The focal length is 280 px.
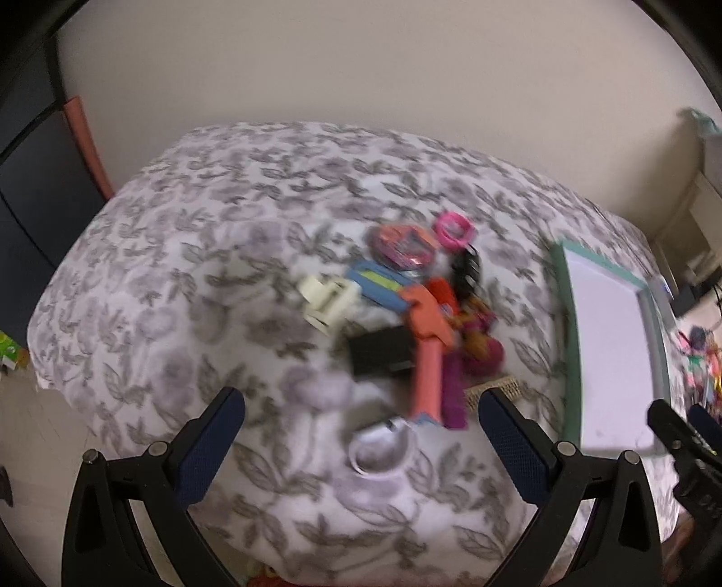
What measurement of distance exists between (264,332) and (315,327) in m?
0.052

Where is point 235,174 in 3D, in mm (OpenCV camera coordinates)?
(-217, -238, 411)

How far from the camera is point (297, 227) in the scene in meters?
0.336

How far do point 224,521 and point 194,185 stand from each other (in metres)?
0.508

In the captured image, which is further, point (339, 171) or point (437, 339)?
point (339, 171)

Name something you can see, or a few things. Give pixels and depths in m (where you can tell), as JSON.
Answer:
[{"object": "black block", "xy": [381, 350], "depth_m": 0.232}, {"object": "cream clip", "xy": [329, 298], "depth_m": 0.258}, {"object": "white ring", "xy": [381, 451]}, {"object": "dark cabinet", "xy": [31, 189]}, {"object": "pink ring", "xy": [453, 228]}]

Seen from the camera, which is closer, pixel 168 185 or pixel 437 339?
pixel 437 339

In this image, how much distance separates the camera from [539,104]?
1.141 ft

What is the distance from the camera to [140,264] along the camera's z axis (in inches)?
12.21

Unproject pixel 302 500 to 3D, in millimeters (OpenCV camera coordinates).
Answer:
(-47, 158, 187)

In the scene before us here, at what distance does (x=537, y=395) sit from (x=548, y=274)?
0.582 feet

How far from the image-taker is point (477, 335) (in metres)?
0.238

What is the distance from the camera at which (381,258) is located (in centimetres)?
29.8

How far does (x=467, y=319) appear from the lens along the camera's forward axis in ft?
0.821

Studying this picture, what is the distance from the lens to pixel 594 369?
244 millimetres

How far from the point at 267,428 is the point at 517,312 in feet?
0.950

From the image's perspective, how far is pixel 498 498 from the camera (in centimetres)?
18.6

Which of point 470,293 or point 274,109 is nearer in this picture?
point 470,293
